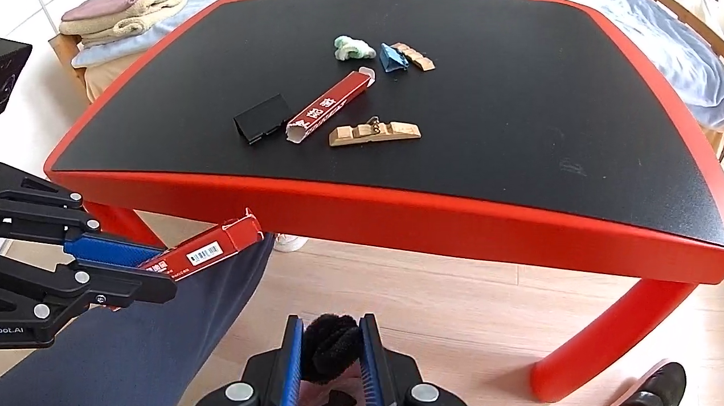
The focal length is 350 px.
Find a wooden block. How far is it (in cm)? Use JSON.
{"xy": [374, 135], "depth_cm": 21.6}
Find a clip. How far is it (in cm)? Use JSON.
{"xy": [263, 123], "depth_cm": 24.1}
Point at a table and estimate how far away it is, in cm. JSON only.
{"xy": [442, 191], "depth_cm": 18.8}
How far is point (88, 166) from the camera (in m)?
0.280
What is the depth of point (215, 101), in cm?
29.2
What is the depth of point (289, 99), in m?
0.269
